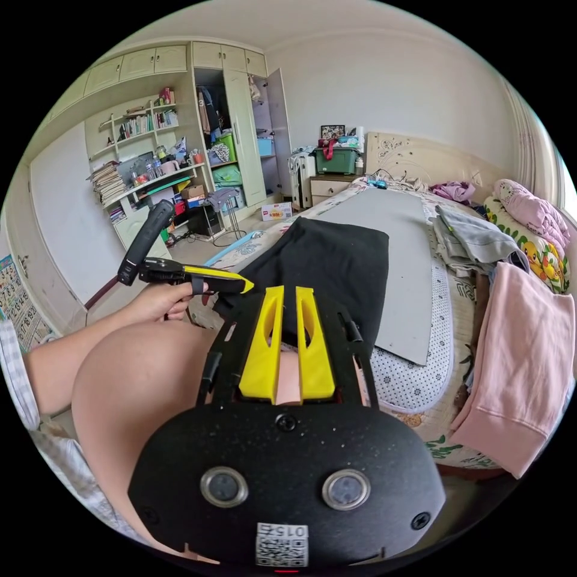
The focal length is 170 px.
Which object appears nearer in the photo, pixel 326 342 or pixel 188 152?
pixel 326 342

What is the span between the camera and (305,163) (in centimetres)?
196.9

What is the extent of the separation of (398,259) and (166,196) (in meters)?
2.746

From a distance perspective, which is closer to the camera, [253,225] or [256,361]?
[256,361]

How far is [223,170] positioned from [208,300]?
101.57 inches

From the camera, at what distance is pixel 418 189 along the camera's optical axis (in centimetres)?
140.1

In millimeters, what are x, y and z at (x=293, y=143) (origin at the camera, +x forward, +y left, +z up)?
(2227, -73, 2529)

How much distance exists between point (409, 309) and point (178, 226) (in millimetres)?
2899

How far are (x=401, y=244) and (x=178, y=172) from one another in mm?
2432

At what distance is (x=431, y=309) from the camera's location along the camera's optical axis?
30.8 cm

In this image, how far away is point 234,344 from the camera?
0.076 meters

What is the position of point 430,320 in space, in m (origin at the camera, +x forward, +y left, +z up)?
(0.289, -0.304, -0.060)

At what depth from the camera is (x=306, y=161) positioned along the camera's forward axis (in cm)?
194.6

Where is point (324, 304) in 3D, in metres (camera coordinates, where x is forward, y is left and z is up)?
(0.100, -0.021, -0.007)

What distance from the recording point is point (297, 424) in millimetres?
45

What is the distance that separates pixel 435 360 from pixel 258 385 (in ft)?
1.126

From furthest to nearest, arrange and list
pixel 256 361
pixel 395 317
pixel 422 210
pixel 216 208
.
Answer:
pixel 216 208, pixel 422 210, pixel 395 317, pixel 256 361

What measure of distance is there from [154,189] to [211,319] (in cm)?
225.7

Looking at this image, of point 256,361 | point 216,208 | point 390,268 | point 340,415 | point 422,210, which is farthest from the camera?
point 216,208

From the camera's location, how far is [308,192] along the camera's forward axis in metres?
2.243

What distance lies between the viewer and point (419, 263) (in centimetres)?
43.5

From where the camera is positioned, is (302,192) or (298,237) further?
(302,192)

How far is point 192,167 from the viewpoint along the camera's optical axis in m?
1.633
